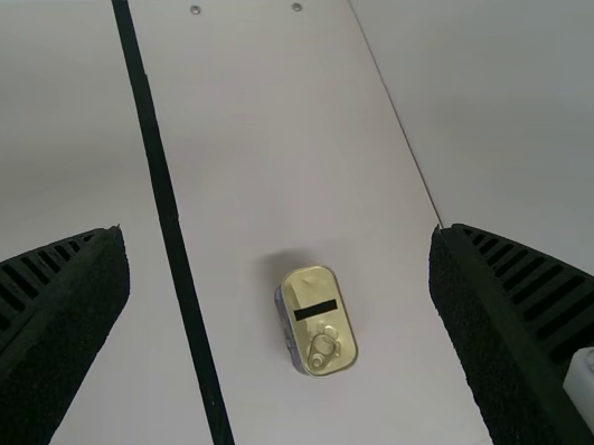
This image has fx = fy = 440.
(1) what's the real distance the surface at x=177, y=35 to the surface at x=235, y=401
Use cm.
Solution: 42.6 cm.
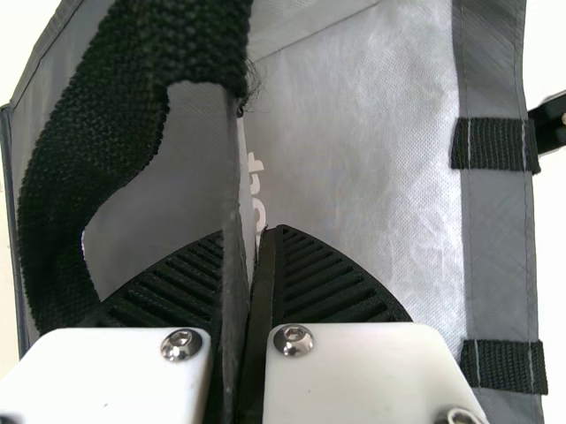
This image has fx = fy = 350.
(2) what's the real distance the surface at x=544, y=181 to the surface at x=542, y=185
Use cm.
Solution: 0.3 cm.
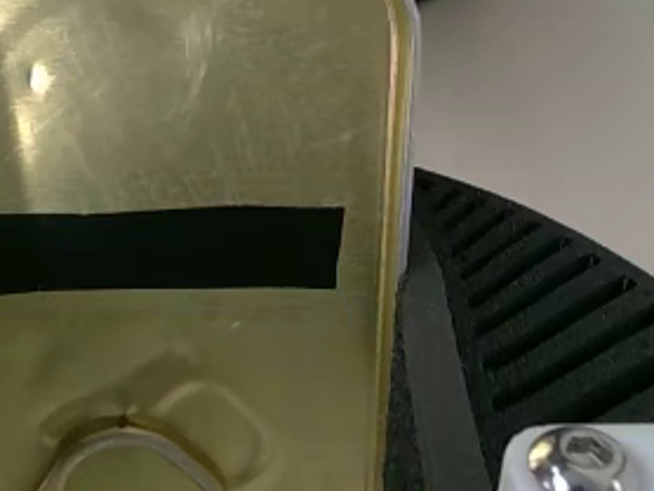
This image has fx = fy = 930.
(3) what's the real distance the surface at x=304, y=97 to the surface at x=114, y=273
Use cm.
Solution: 2.7 cm.
